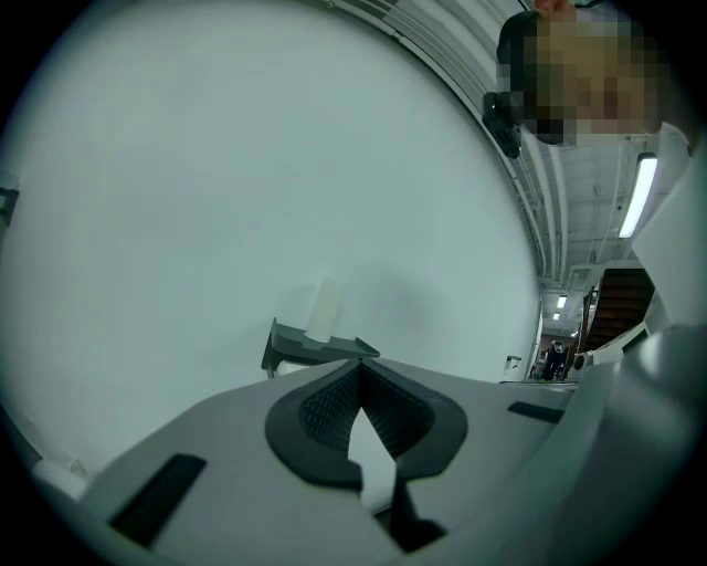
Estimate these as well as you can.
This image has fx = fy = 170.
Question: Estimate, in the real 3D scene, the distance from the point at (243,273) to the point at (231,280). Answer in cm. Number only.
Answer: 2.3

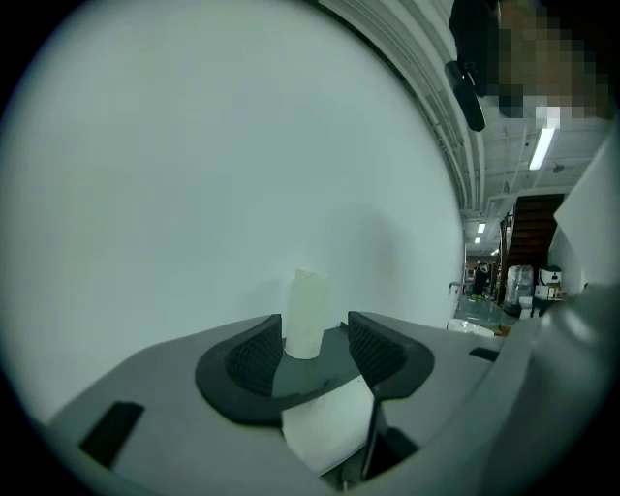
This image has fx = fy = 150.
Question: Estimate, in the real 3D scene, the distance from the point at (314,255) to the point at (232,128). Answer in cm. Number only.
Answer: 19.3

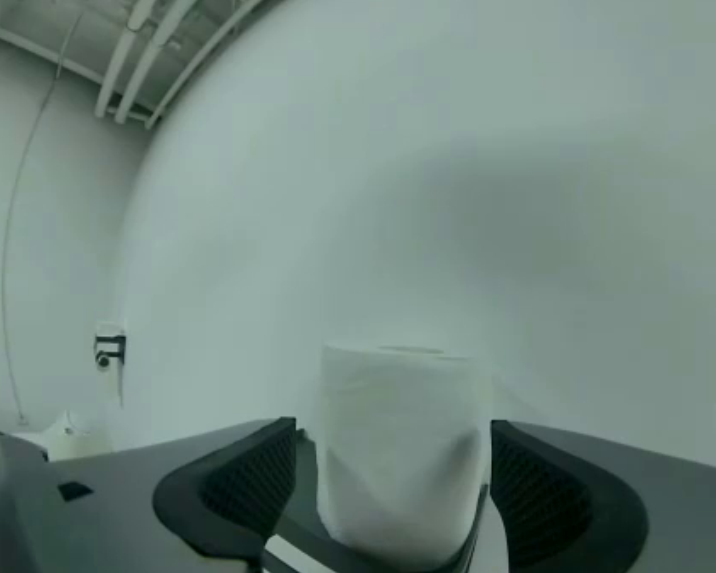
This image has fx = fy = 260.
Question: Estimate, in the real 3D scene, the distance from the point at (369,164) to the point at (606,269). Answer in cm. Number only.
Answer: 21.6

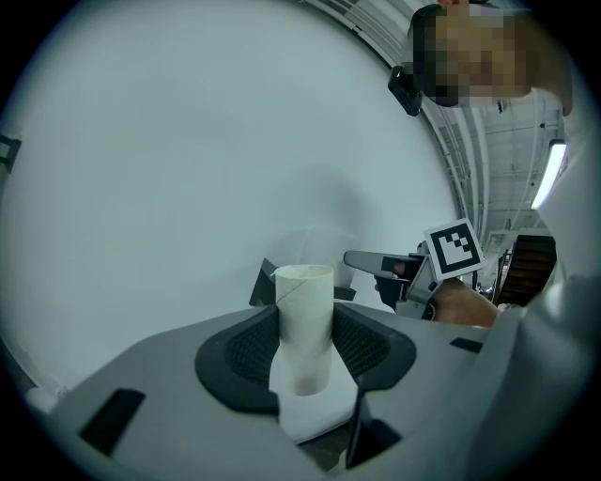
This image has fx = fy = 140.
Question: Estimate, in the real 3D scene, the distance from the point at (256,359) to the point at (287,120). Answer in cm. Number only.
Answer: 38.5

